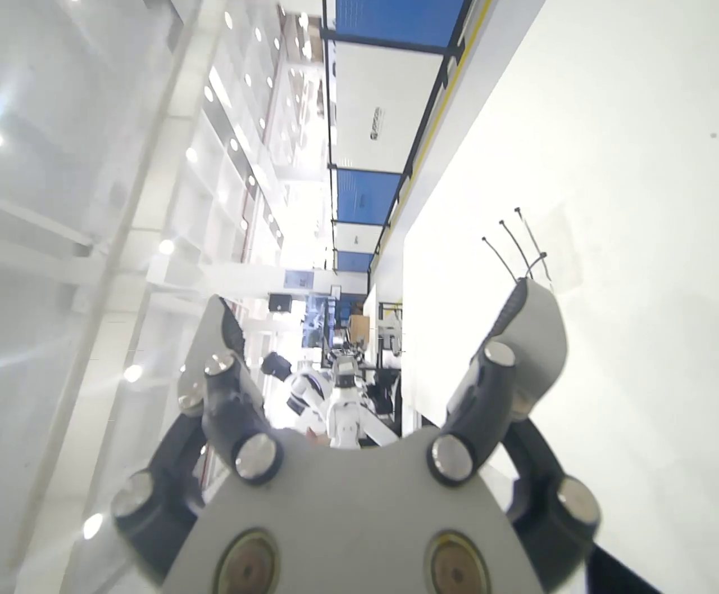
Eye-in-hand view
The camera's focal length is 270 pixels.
The depth gap between the spot at (x=96, y=549) and the farther spot at (x=148, y=356) is 154 cm.
From the lens, the spot at (x=465, y=86) is about 186 cm away.
As for the spot at (x=551, y=136) and the spot at (x=244, y=111), the farther away is the spot at (x=244, y=111).
Looking at the spot at (x=294, y=201) and the spot at (x=597, y=446), the one further back is the spot at (x=294, y=201).
